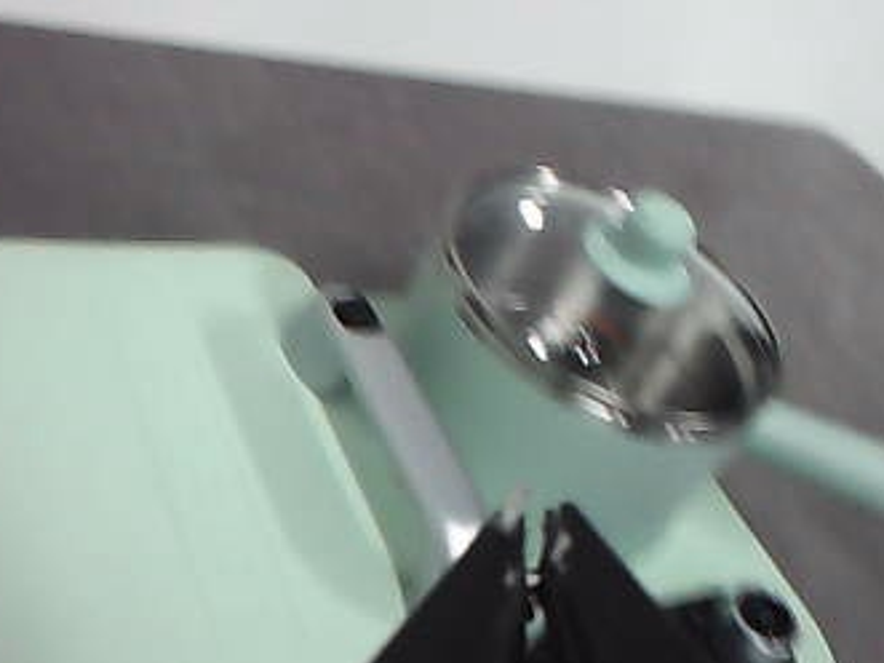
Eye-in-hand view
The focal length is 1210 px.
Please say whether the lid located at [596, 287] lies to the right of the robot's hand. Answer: Yes
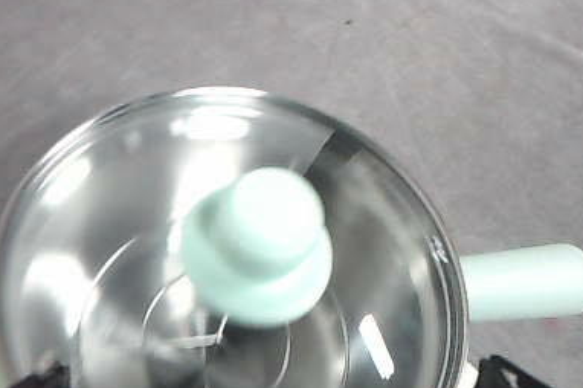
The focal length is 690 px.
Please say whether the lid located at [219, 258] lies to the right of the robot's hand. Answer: No
